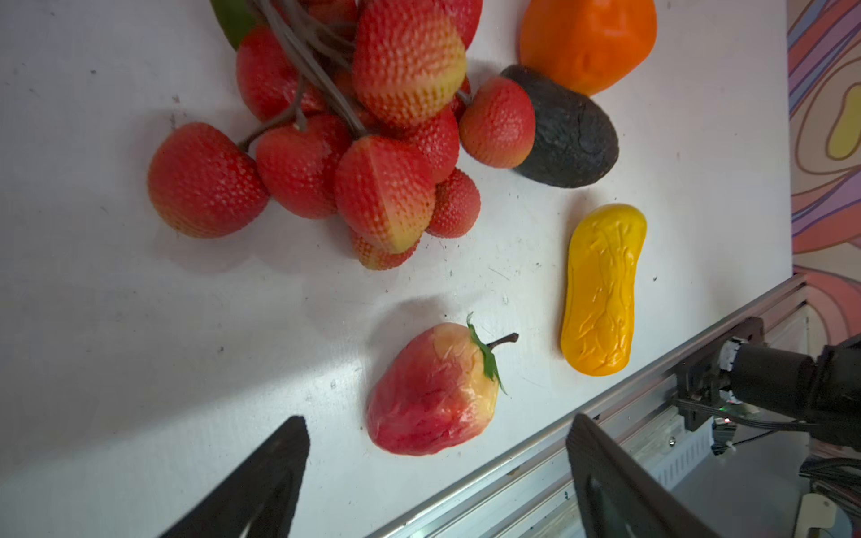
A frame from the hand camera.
Query: Which half of the picture (left or right) would you mask so that the yellow-orange gourd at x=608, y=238 disappears?
Result: right
Query: If you slide a card upward over the picture from the bottom, which of the yellow-orange gourd or the dark avocado disappears sooner?
Result: the yellow-orange gourd
Query: From the point of view of a person staring straight into this camera, is the dark avocado toward their left or right?
Result: left
